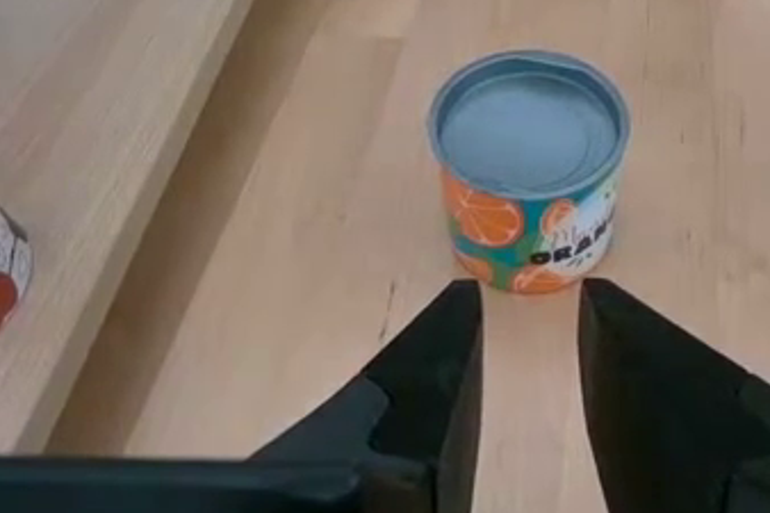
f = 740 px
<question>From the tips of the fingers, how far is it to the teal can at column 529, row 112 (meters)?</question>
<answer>0.146</answer>
